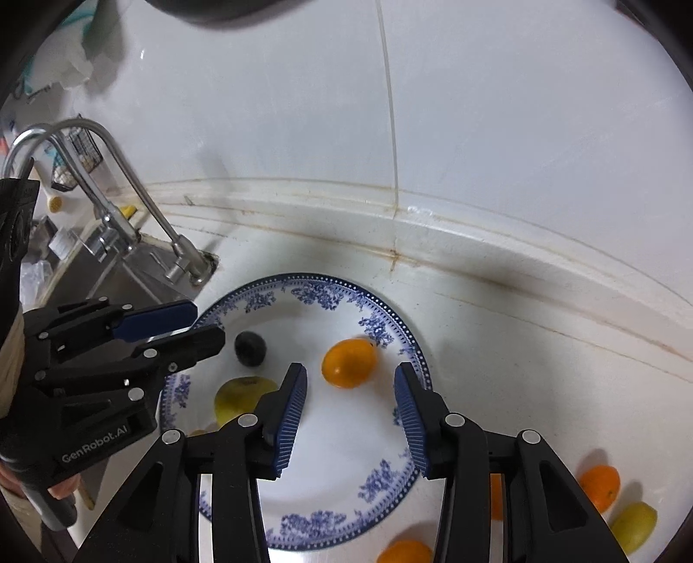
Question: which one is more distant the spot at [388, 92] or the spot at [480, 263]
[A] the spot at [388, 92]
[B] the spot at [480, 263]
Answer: [B]

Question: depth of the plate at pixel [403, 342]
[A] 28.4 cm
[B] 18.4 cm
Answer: [B]

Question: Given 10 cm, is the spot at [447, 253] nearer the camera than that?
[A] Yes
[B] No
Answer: [B]

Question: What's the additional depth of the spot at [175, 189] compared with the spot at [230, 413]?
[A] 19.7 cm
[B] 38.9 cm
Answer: [A]

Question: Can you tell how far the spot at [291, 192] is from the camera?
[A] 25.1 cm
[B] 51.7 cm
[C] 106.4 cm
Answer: [A]

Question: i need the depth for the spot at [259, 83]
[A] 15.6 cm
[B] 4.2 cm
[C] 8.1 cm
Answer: [A]

